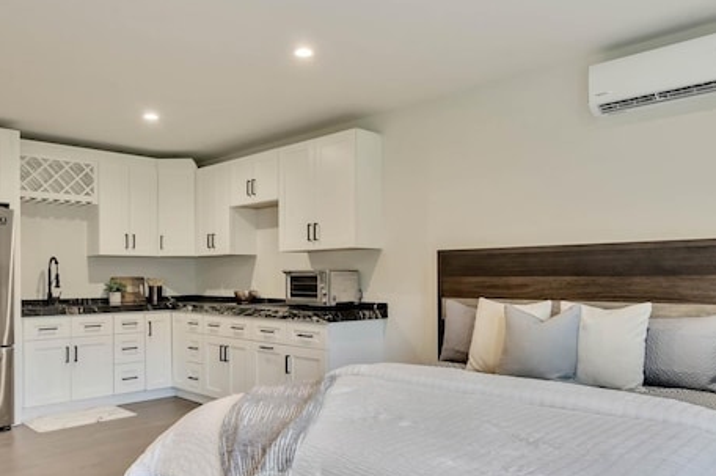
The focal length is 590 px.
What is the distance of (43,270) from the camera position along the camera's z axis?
17.9ft

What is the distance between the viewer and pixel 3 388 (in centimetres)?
447

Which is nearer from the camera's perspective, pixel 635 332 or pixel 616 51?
pixel 635 332

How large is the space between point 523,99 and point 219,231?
3.16m

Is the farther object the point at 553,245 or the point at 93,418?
the point at 93,418

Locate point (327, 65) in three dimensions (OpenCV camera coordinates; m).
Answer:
(-0.19, -1.02, 3.61)

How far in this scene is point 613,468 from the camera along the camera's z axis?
5.26 ft

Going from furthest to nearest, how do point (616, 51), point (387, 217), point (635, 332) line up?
point (387, 217) > point (616, 51) > point (635, 332)

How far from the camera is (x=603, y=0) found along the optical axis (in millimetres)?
2855

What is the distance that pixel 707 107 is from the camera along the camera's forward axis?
10.2 ft

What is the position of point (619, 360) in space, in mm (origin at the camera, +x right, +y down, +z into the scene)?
(1210, 571, 2771)

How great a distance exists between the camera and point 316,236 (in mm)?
4747

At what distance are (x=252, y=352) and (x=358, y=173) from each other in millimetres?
1671

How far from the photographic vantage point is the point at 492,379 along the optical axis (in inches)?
103

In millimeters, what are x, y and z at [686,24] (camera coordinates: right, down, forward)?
(1651, -1068, 3128)

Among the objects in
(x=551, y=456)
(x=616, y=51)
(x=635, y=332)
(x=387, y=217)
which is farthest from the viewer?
(x=387, y=217)

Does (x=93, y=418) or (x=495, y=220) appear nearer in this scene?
(x=495, y=220)

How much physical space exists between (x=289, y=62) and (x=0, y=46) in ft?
5.10

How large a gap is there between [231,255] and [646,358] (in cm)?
401

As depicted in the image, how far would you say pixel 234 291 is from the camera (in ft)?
19.8

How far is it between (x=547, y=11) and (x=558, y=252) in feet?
4.39

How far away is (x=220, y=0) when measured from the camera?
2.75m

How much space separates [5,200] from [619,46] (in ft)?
14.7
